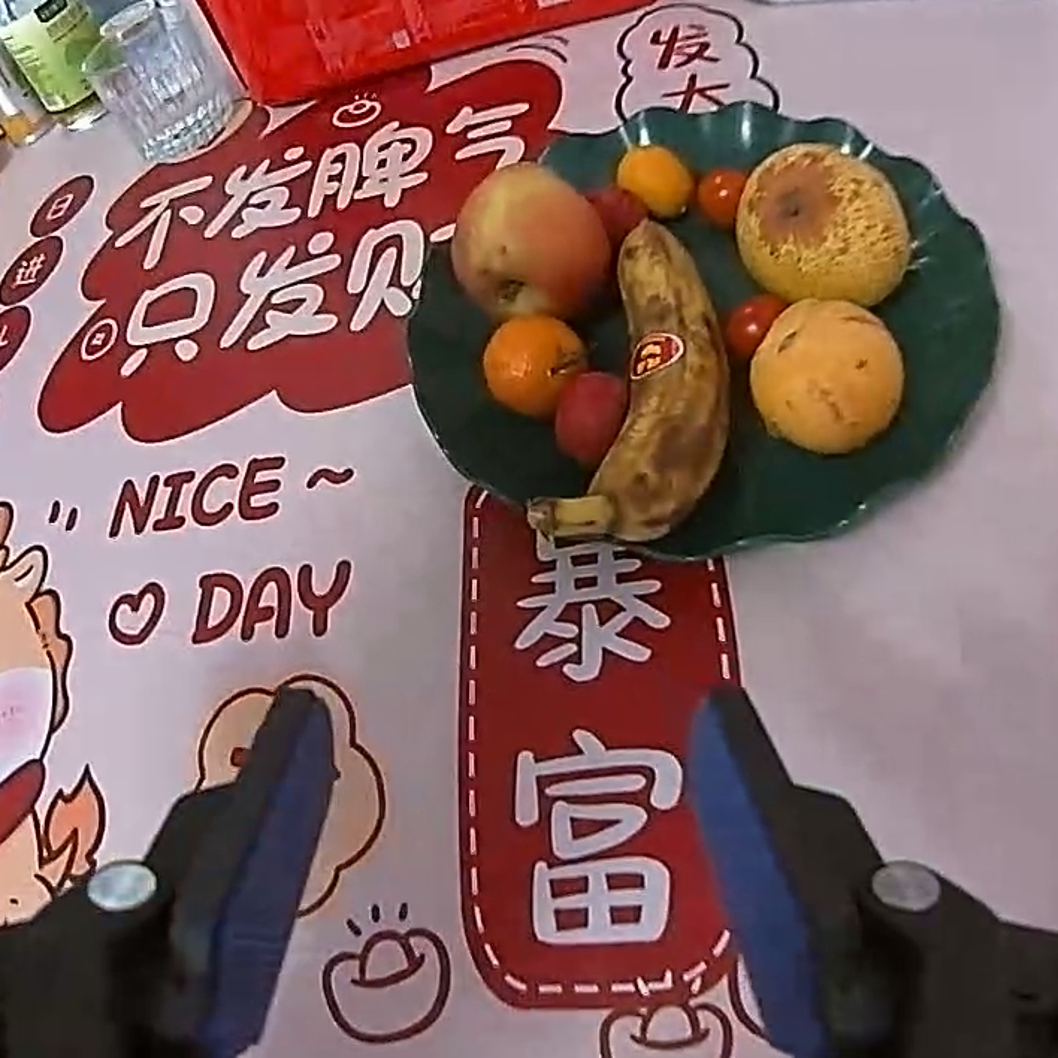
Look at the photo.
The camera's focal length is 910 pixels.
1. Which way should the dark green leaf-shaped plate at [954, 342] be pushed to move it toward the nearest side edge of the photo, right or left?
Right.
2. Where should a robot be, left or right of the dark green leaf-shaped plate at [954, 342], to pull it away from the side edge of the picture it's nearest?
Left.
